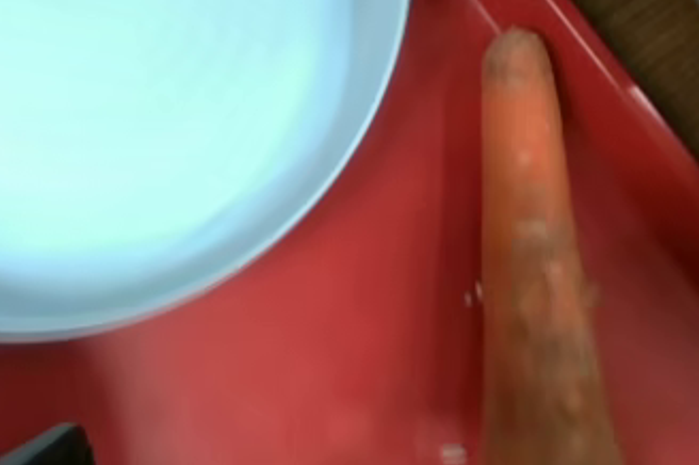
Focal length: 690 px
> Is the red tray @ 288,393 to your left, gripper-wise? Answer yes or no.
Yes
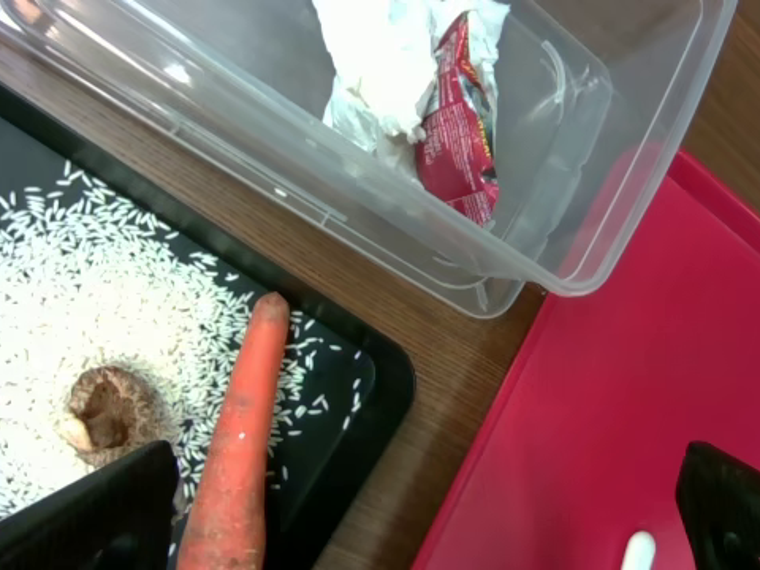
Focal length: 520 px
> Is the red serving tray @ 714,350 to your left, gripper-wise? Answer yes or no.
No
